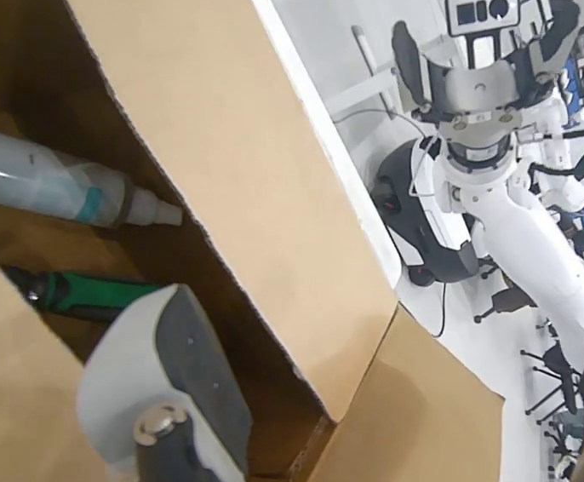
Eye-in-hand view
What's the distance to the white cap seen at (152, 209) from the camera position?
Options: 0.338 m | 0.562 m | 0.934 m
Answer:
0.338 m
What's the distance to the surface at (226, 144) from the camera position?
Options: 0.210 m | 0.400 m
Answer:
0.210 m
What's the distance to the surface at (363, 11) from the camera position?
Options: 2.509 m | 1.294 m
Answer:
2.509 m
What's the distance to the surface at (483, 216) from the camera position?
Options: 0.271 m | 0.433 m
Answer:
0.433 m
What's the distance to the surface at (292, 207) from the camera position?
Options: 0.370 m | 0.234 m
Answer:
0.234 m
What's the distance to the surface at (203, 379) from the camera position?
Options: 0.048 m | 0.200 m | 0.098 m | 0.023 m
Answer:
0.098 m
